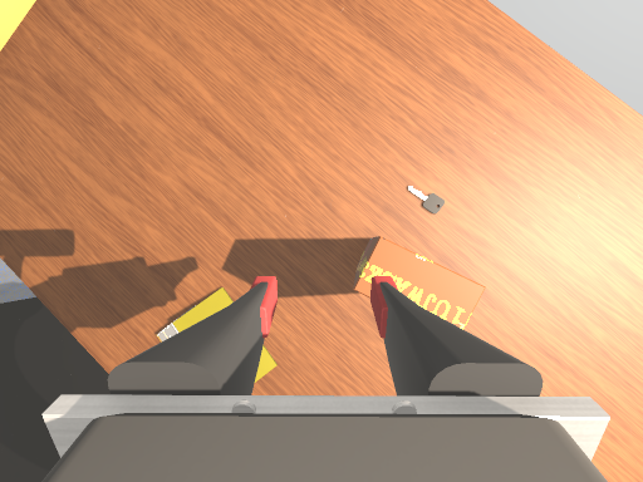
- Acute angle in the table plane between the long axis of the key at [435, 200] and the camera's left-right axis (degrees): 36
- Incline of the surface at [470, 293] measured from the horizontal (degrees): 0
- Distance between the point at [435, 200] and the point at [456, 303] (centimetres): 20.3
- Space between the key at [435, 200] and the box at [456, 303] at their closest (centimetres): 5.9
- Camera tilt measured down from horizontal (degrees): 82
